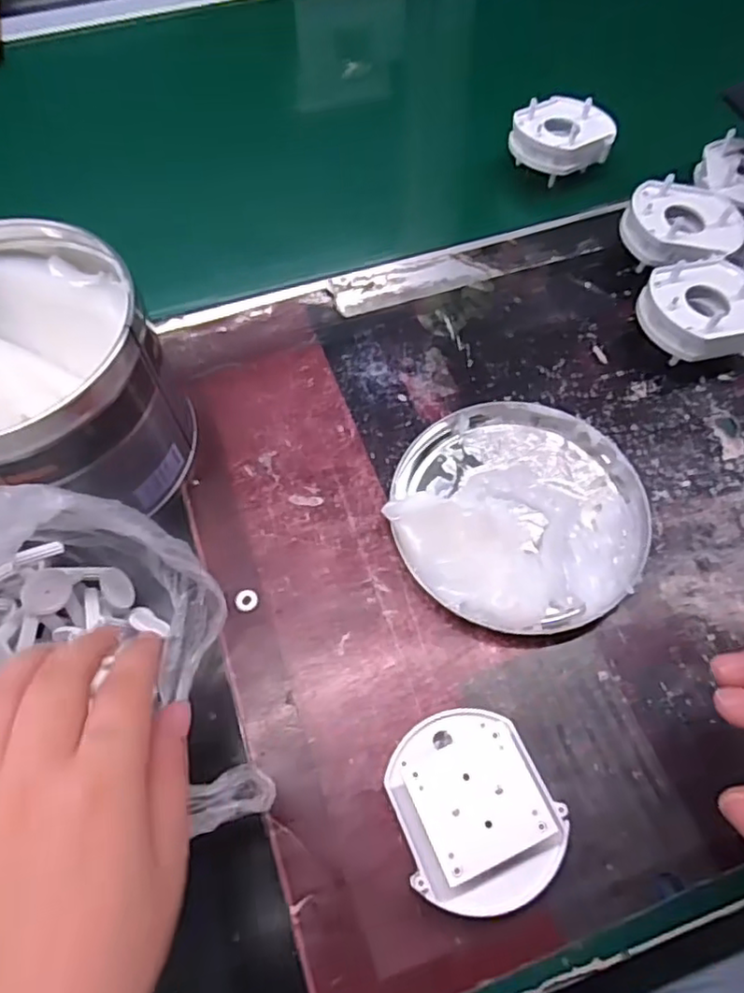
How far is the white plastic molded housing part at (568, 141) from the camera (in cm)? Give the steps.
Edge pixels: (507, 137), (616, 137)
True size ~ 7.9 cm
Size in pixels = 616 - 507 = 109 px
Focal length ~ 630 px
Distance from the camera = focal length * true size / size in pixels = 630 * 7.9 / 109 = 45.7 cm
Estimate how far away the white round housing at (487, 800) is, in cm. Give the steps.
Edge pixels: (473, 708), (473, 918)
True size ~ 8.3 cm
Size in pixels = 918 - 708 = 210 px
Distance from the camera = focal length * true size / size in pixels = 630 * 8.3 / 210 = 24.9 cm
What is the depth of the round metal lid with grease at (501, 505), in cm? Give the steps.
Edge pixels: (383, 516), (652, 516)
True size ~ 13.6 cm
Size in pixels = 652 - 383 = 269 px
Distance from the camera = focal length * true size / size in pixels = 630 * 13.6 / 269 = 31.9 cm
